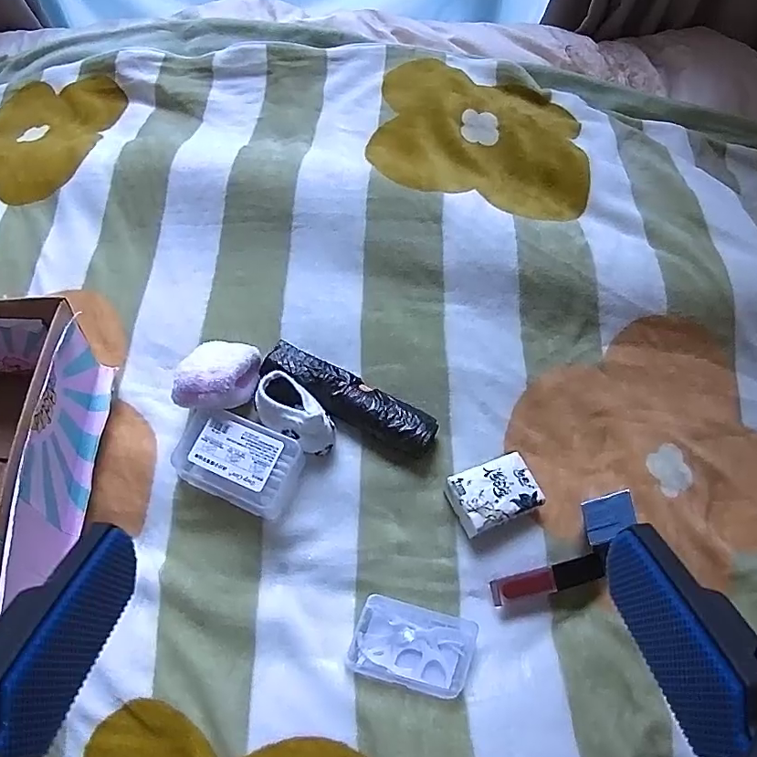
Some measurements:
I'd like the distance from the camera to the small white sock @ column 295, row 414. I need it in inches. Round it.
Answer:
around 16 inches
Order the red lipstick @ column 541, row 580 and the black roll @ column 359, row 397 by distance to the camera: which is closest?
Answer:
the red lipstick
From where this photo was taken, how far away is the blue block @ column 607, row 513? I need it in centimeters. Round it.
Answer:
around 36 centimeters
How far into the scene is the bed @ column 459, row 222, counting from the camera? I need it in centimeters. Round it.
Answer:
around 49 centimeters
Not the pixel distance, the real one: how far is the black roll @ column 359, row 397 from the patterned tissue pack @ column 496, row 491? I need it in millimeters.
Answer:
around 125 millimeters
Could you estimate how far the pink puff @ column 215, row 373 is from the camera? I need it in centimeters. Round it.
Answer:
around 39 centimeters
